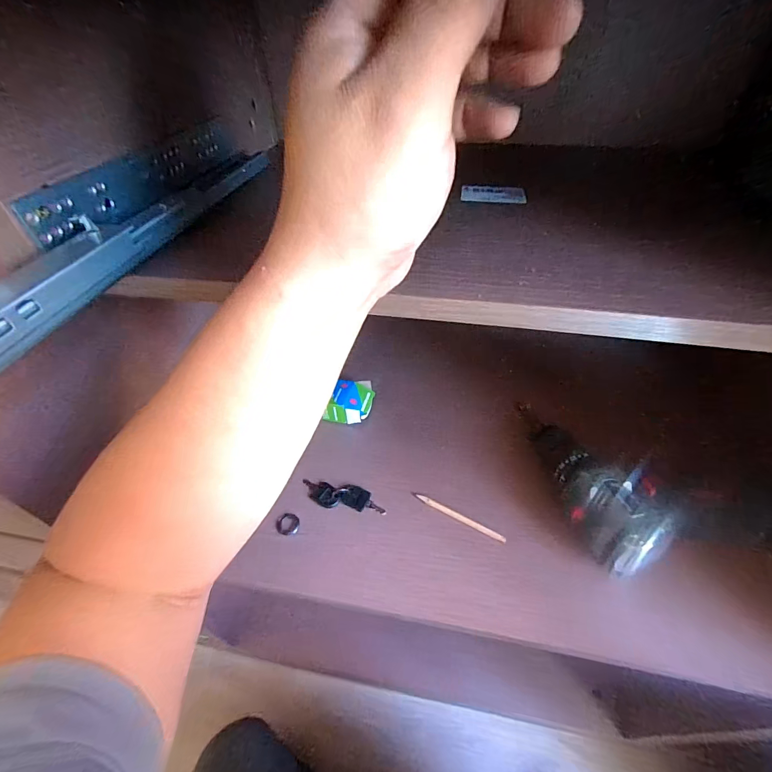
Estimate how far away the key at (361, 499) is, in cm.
41.7
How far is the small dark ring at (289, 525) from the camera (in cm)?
40.2
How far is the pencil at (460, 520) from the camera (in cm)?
39.9
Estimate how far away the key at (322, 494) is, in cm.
42.6
